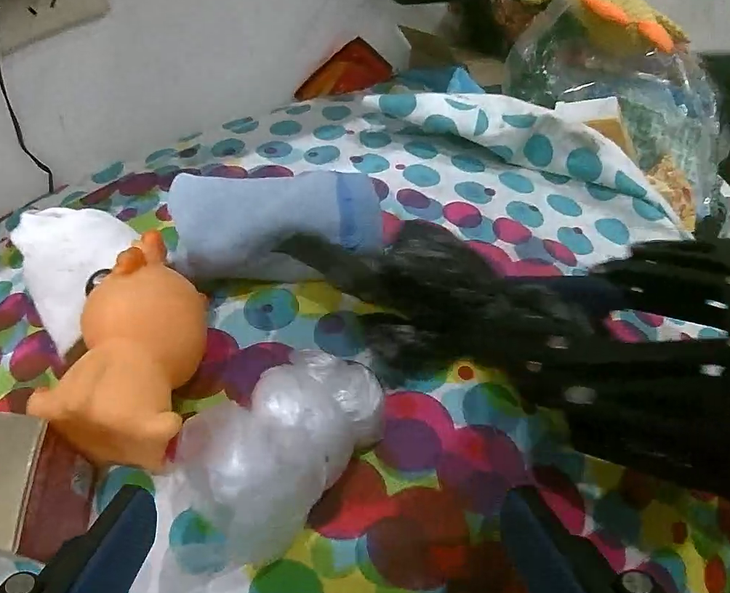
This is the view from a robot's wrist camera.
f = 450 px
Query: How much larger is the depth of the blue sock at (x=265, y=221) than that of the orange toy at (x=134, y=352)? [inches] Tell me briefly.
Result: About 2.3 inches further away.
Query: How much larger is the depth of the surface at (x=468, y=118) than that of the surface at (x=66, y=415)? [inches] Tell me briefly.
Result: About 6.5 inches further away.
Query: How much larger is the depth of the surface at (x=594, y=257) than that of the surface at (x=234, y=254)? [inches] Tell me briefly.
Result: About 2.2 inches further away.
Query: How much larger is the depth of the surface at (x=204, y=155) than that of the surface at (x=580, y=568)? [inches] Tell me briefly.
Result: About 8.7 inches further away.
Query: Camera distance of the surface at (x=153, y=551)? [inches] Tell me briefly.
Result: I'd say 4.7 inches.
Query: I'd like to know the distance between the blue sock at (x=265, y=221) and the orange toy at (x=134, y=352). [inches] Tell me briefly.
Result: It's about 3.2 inches.
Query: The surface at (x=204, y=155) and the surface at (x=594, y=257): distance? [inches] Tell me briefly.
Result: Approximately 10.2 inches.
